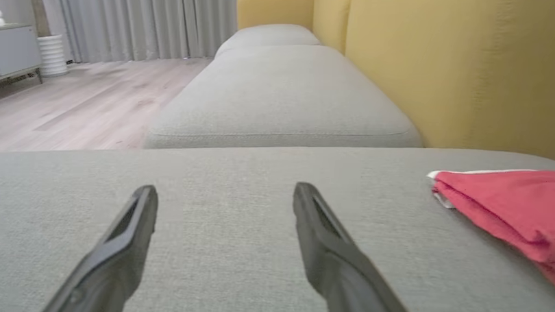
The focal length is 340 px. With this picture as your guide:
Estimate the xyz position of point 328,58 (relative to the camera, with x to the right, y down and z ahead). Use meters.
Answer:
(0.176, -0.346, 1.263)

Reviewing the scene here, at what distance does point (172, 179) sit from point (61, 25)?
4.031m

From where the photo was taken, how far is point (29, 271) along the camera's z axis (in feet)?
0.782

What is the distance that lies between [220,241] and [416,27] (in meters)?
0.725

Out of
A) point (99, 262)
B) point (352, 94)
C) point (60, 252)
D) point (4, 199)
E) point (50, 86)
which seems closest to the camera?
point (99, 262)

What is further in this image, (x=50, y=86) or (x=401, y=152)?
(x=50, y=86)

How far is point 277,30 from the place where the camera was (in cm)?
225.6

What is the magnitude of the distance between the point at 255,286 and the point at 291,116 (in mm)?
482

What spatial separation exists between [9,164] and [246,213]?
1.184 feet

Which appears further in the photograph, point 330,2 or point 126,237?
point 330,2

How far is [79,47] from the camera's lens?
3527mm

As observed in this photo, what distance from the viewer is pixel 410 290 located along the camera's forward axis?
0.253m

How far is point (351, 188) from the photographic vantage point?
0.378 metres

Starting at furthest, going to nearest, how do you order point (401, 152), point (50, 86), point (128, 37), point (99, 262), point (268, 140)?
point (128, 37)
point (50, 86)
point (268, 140)
point (401, 152)
point (99, 262)

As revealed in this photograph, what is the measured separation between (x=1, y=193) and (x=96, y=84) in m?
2.543

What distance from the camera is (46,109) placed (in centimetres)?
195.6

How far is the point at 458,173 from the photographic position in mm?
368

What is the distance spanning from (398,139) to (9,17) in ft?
11.331

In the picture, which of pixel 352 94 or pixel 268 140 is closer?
pixel 268 140

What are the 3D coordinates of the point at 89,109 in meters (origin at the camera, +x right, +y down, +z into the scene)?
(-1.158, -0.293, 1.943)

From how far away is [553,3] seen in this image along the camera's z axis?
527mm

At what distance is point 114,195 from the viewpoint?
0.342 metres

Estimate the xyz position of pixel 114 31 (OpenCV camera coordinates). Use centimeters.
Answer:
(-176.7, -136.6, 347.8)
